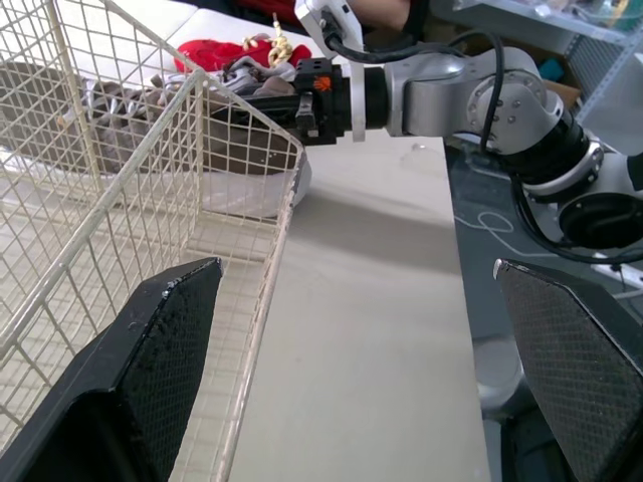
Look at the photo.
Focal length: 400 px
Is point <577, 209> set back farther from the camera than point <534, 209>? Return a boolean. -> false
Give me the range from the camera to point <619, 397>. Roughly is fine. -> 6 cm
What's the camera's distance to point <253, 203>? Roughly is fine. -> 33 cm
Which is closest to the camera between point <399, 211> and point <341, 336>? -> point <341, 336>
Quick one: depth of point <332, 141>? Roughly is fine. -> 32 cm
